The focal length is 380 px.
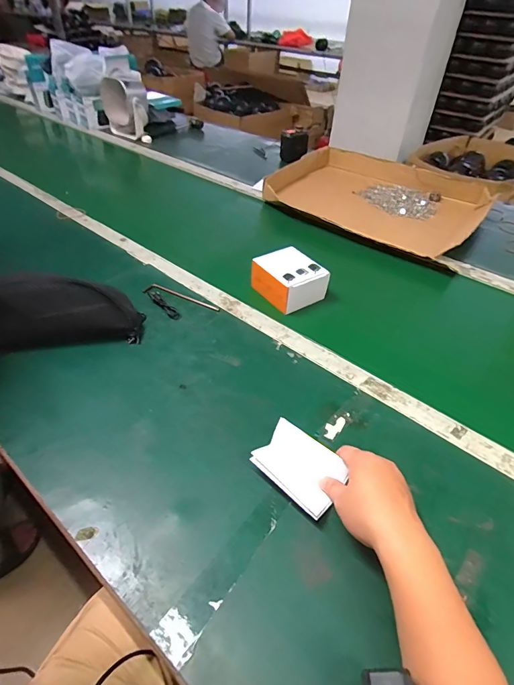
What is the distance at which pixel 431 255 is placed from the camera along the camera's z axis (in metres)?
0.848

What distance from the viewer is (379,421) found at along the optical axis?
0.529 m

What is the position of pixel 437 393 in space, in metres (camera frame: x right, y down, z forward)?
(0.466, 0.130, 0.980)

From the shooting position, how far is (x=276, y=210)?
40.00 inches

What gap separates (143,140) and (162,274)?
882 mm

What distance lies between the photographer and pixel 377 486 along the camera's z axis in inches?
14.74

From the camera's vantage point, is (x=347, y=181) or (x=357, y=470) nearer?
(x=357, y=470)

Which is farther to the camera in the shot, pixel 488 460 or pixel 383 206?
pixel 383 206

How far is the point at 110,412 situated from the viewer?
53.2cm

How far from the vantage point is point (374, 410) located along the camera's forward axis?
1.778 ft

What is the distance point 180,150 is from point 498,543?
1.594m

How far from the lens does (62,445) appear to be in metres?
0.493

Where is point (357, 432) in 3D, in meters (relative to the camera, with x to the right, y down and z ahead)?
(0.137, 0.123, 0.518)

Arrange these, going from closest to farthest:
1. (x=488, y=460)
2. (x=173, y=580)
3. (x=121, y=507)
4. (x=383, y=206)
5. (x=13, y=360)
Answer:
(x=173, y=580), (x=121, y=507), (x=488, y=460), (x=13, y=360), (x=383, y=206)

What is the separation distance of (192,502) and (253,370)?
22.0 cm

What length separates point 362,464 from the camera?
399 mm

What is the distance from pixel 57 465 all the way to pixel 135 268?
45.1cm

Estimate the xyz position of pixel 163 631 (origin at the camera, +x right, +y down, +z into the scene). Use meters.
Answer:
(-0.087, 0.270, 0.355)

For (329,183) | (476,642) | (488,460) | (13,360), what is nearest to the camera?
(476,642)

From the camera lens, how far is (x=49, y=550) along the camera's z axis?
111.5 centimetres

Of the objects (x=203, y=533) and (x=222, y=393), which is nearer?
(x=203, y=533)

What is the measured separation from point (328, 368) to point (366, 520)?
278 mm

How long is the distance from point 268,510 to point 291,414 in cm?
14.1
